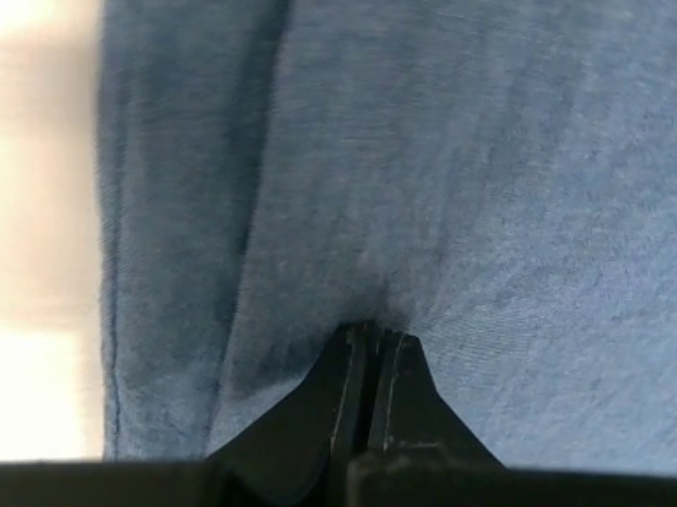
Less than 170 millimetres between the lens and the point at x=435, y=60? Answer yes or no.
Yes

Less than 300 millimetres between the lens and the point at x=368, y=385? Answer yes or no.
Yes

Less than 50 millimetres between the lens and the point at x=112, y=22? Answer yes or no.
No

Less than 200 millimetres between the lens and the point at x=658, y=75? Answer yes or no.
Yes

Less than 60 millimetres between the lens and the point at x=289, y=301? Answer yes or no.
No

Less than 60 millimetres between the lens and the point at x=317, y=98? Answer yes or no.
No

